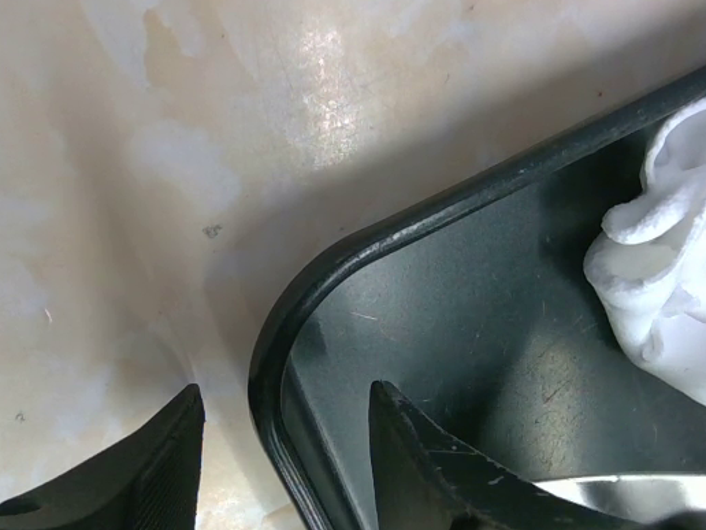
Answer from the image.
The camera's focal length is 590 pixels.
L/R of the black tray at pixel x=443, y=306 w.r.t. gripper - Right
